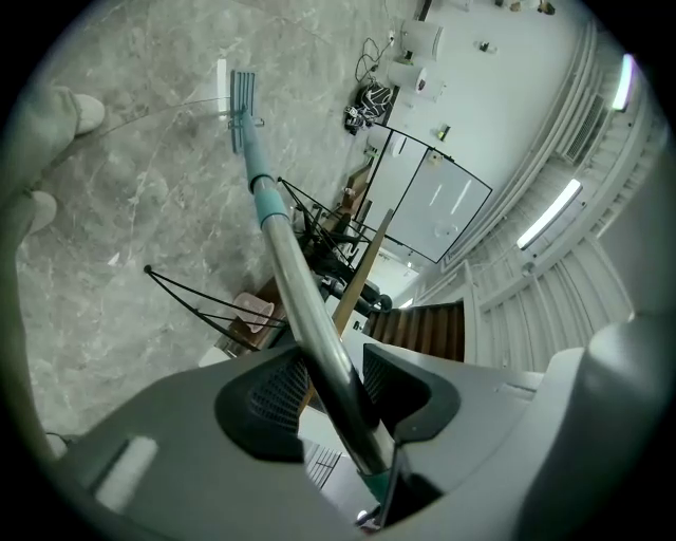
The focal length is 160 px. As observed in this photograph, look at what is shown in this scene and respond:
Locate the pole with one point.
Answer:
(276, 238)

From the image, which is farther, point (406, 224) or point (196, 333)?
point (406, 224)

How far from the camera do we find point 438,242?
1871 mm

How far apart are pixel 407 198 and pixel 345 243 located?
1.092 metres

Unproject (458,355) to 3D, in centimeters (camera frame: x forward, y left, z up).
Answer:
(187.4, -182.5, -130.8)

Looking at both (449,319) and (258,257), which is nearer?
(258,257)

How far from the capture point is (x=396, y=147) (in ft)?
6.374

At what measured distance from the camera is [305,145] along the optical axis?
94.7cm

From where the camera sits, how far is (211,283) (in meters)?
0.803

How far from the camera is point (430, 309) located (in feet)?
9.283

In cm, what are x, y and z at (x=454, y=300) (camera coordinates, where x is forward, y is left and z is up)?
(254.0, -217.8, -59.5)

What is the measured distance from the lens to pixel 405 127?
6.774 ft

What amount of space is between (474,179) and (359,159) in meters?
1.657

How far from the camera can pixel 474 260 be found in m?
2.631

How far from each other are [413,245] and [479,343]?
1.622 metres

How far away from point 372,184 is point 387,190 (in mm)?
336

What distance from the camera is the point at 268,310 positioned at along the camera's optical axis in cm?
121.9

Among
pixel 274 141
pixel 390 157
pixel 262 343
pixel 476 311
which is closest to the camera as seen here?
pixel 274 141
